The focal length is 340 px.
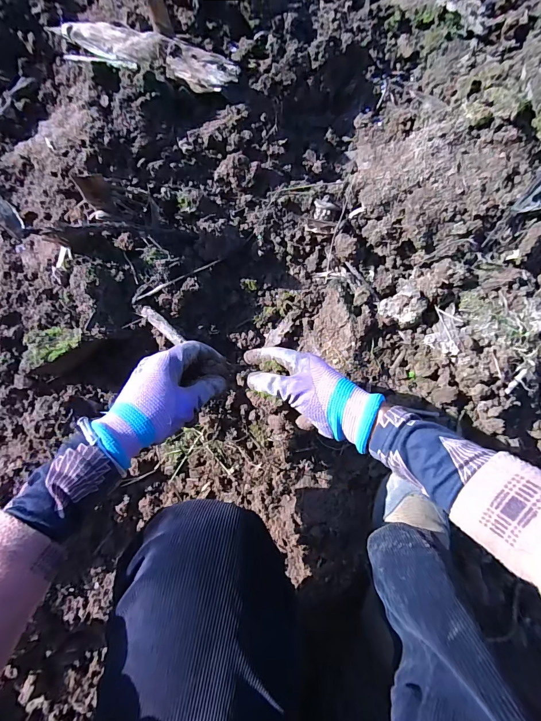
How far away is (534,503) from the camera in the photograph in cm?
24.0

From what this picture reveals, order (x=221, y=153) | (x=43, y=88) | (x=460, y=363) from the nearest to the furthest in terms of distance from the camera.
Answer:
(x=460, y=363) → (x=221, y=153) → (x=43, y=88)

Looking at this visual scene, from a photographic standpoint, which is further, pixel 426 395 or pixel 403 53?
pixel 403 53

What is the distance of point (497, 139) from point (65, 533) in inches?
27.06

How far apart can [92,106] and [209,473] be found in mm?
532

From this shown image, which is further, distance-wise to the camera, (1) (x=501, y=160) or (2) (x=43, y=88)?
(2) (x=43, y=88)

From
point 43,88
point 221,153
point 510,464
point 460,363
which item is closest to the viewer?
point 510,464

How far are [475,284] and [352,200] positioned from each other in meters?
0.216

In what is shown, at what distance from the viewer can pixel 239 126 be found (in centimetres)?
49.5

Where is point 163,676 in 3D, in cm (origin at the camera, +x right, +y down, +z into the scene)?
(-7.0, 20.7, 22.5)

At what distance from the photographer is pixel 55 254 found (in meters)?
0.492

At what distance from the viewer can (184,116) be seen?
0.495 meters

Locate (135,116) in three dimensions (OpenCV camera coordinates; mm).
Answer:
(-184, -333, 470)

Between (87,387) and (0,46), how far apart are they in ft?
1.835

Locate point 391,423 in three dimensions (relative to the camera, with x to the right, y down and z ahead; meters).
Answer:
(0.106, 0.055, 0.301)

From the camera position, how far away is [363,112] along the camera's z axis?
0.550 m

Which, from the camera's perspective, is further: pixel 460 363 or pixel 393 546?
pixel 460 363

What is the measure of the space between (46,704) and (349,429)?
1.950 ft

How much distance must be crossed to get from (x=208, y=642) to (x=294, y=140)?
0.621 m

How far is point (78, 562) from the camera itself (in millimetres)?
485

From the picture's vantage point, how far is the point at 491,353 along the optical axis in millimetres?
448

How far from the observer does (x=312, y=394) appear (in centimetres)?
32.9

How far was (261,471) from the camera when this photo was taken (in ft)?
1.521
